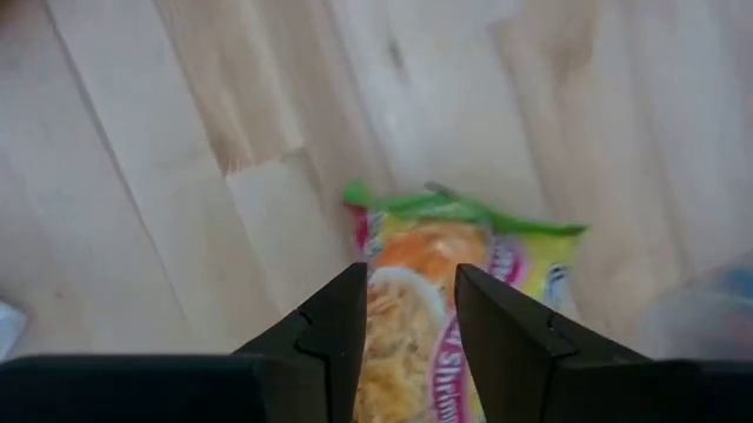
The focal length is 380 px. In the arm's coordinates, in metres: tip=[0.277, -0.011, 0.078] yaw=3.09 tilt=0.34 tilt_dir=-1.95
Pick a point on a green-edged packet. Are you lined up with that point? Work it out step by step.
Green-edged packet: pixel (453, 254)
Going straight down, the gripper lands at: (389, 254)
Error right in the image ≈ 0.027 m
Error up in the image ≈ 0.000 m
Image right, in the arm's axes = (cos(yaw), sin(yaw)) = (cos(3.09), sin(3.09)) = (-0.999, 0.052)
Image up, in the arm's axes = (-sin(yaw), cos(yaw)) = (-0.052, -0.999)
Move = error right × image right + error up × image up = 0.027 × (-0.999, 0.052) + 0.000 × (-0.052, -0.999) = (-0.027, 0.001) m
Target = tip + move = (0.277, -0.011) + (-0.027, 0.001) = (0.250, -0.010) m
Length of the move = √((-0.027)² + 0.001²) = 0.027 m
Lined up (within 0.02 m)? 0.027 ≥ 0.02, so no
